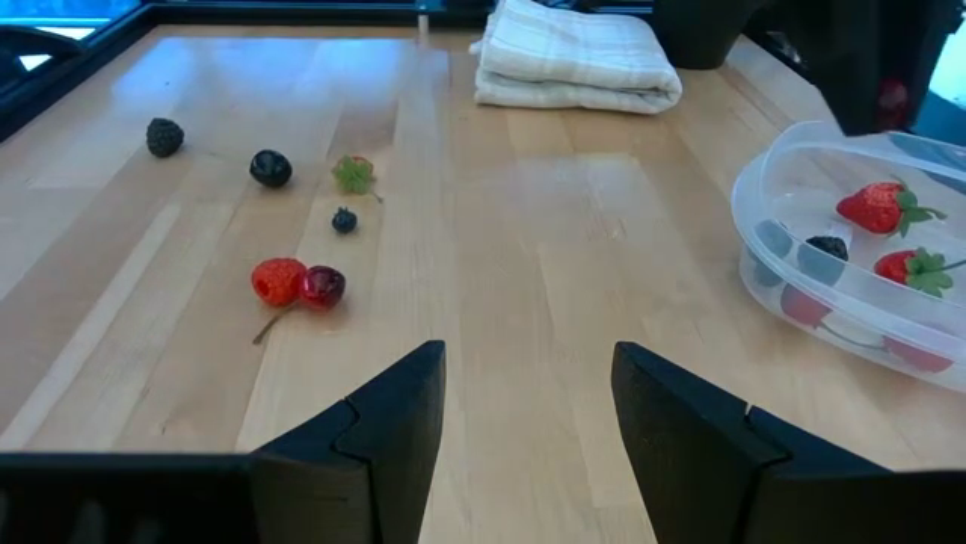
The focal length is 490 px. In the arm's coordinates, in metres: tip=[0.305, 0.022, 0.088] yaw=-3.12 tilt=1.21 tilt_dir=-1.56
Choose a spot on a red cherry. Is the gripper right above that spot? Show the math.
Red cherry: at (323, 280)
Where the gripper would land: (509, 538)
Gap right in the image ≈ -0.089 m
Gap up in the image ≈ 0.112 m
Image right, in the arm's axes = (cos(yaw), sin(yaw)) = (cos(-3.12), sin(-3.12)) = (-1.000, -0.022)
Image up, in the arm's axes = (-sin(yaw), cos(yaw)) = (0.022, -1.000)
Move = gap right × image right + gap up × image up = -0.089 × (-1.000, -0.022) + 0.112 × (0.022, -1.000) = (0.091, -0.110) m
New position = tip + move = (0.305, 0.022) + (0.091, -0.110) = (0.396, -0.088) m
Distance to move = √(0.091² + (-0.110)²) = 0.143 m
Lined up (within 0.02 m)? 0.143 ≥ 0.02, so no
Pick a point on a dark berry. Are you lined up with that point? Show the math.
Dark berry: at (166, 135)
Where the gripper would land: (509, 538)
Gap right in the image ≈ -0.235 m
Gap up in the image ≈ 0.256 m
Image right, in the arm's axes = (cos(yaw), sin(yaw)) = (cos(-3.12), sin(-3.12)) = (-1.000, -0.022)
Image up, in the arm's axes = (-sin(yaw), cos(yaw)) = (0.022, -1.000)
Move = gap right × image right + gap up × image up = -0.235 × (-1.000, -0.022) + 0.256 × (0.022, -1.000) = (0.241, -0.251) m
New position = tip + move = (0.305, 0.022) + (0.241, -0.251) = (0.546, -0.229) m
Distance to move = √(0.241² + (-0.251)²) = 0.348 m
Lined up (within 0.02 m)? 0.348 ≥ 0.02, so no
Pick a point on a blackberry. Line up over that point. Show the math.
Blackberry: at (269, 168)
Where the gripper would land: (509, 538)
Gap right in the image ≈ -0.148 m
Gap up in the image ≈ 0.214 m
Image right, in the arm's axes = (cos(yaw), sin(yaw)) = (cos(-3.12), sin(-3.12)) = (-1.000, -0.022)
Image up, in the arm's axes = (-sin(yaw), cos(yaw)) = (0.022, -1.000)
Move = gap right × image right + gap up × image up = -0.148 × (-1.000, -0.022) + 0.214 × (0.022, -1.000) = (0.153, -0.211) m
New position = tip + move = (0.305, 0.022) + (0.153, -0.211) = (0.458, -0.189) m
Distance to move = √(0.153² + (-0.211)²) = 0.261 m
Lined up before moving (within 0.02 m)? 0.261 ≥ 0.02, so no
